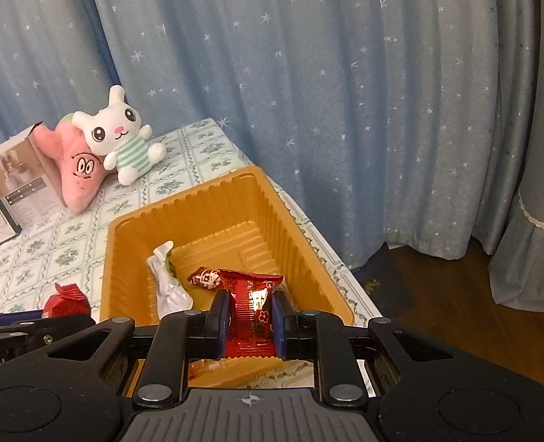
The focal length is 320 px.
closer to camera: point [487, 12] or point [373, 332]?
Point [373, 332].

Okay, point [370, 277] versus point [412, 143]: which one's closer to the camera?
Point [412, 143].

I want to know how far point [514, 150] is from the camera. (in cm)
85.0 centimeters.

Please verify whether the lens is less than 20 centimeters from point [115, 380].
Yes.

